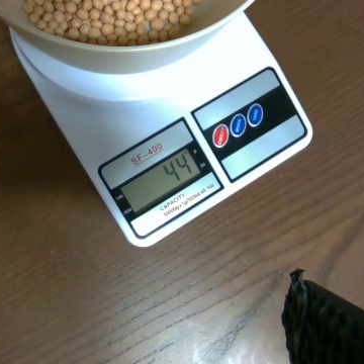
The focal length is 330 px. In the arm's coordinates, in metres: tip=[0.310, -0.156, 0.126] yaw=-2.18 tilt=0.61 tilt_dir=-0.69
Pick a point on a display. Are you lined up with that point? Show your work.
Display: pixel (168, 177)
Going straight down, the gripper lands at: (121, 259)
Offset right in the image ≈ 0.030 m
Offset up in the image ≈ 0.054 m
Image right, in the arm's axes = (cos(yaw), sin(yaw)) = (cos(-2.18), sin(-2.18)) = (-0.572, -0.820)
Image up, in the arm's axes = (-sin(yaw), cos(yaw)) = (0.820, -0.572)
Move = offset right × image right + offset up × image up = 0.030 × (-0.572, -0.820) + 0.054 × (0.820, -0.572) = (0.027, -0.055) m
Target = tip + move = (0.310, -0.156) + (0.027, -0.055) = (0.337, -0.211) m
Distance to move = √(0.027² + (-0.055)²) = 0.061 m
Lined up (within 0.02 m)? 0.061 ≥ 0.02, so no
